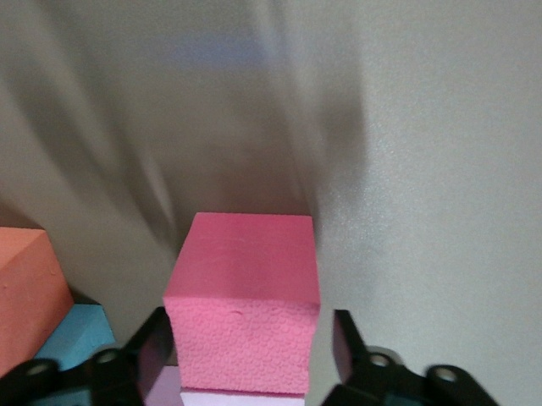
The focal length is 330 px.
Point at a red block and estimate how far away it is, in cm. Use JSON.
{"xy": [246, 296], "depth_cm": 12.1}
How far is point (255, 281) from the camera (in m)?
0.128
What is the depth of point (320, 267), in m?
0.187
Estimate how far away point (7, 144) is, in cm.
15.7
